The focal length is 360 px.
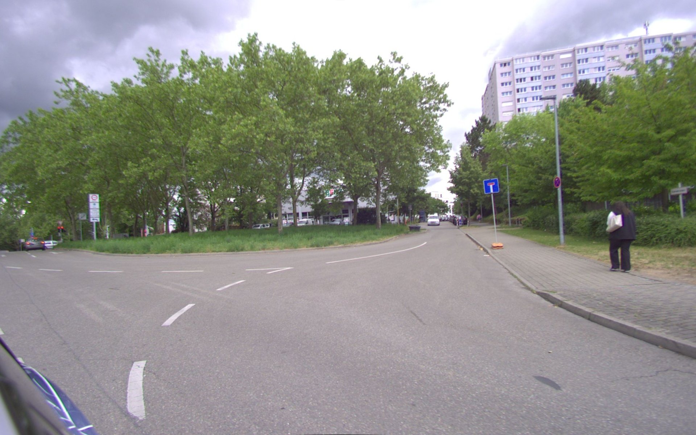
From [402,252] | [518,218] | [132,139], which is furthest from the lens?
[518,218]

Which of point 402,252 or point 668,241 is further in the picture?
point 402,252

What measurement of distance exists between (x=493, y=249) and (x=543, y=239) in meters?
5.64

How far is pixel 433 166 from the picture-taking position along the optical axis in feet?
101

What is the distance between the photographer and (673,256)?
9858 millimetres

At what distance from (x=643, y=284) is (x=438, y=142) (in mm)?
26135

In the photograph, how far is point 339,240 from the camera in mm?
23965

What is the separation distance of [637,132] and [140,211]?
191 feet

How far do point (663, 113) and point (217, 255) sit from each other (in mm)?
19268

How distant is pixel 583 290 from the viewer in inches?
275

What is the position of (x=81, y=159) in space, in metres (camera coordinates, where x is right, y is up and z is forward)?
(-20.87, 4.44, 28.95)

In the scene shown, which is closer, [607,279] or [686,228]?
[607,279]

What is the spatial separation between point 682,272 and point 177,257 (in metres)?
18.5

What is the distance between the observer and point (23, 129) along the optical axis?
29.2m

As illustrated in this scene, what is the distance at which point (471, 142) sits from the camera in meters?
57.2

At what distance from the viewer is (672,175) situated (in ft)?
42.7

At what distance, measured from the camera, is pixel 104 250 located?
2091 centimetres

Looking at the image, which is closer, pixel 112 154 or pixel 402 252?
pixel 402 252

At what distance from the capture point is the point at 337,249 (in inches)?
787

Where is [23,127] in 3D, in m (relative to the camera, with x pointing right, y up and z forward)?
(-25.80, 6.99, 29.23)

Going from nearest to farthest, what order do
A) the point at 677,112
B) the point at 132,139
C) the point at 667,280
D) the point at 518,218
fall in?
the point at 667,280
the point at 677,112
the point at 132,139
the point at 518,218

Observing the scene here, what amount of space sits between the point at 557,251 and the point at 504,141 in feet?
108

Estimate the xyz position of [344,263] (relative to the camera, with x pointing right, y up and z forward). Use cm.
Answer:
(9, -172, 1355)
